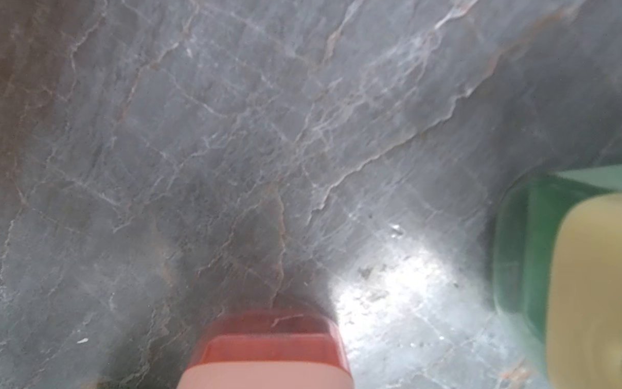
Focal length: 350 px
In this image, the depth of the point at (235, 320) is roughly 132 mm.
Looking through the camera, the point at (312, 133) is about 121 mm away.
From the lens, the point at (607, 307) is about 83 mm away.
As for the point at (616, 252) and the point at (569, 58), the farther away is the point at (569, 58).
